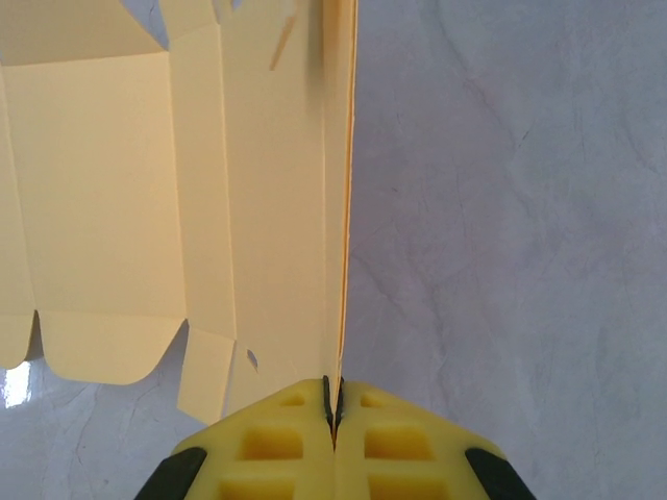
Depth to the spot at pixel [181, 50], please. Roughly is fine. Tell me briefly.
Roughly 7 inches from the viewpoint.
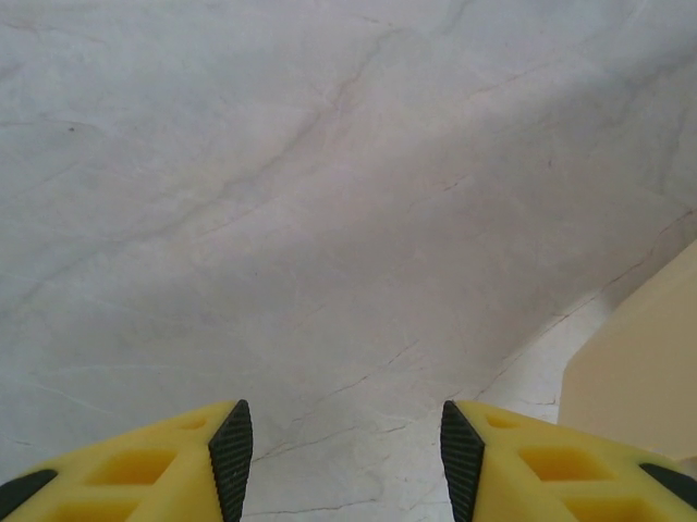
Depth to the spot at pixel [270, 79], please. Roughly is fine. Tell me briefly.
Roughly 9 inches from the viewpoint.
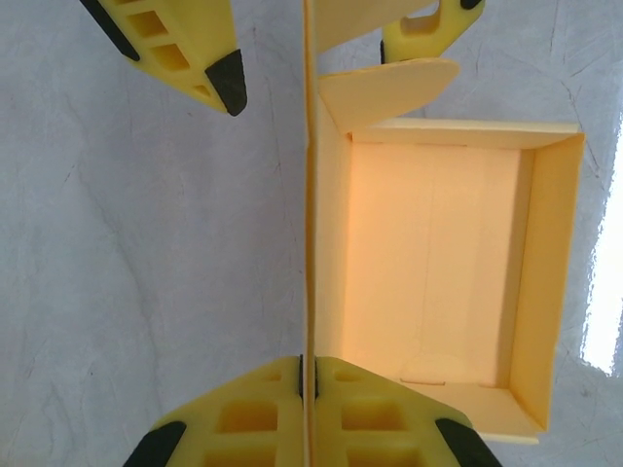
Depth to the spot at pixel [430, 297], please. Roughly is fine. Tell me briefly.
Roughly 9 inches from the viewpoint.
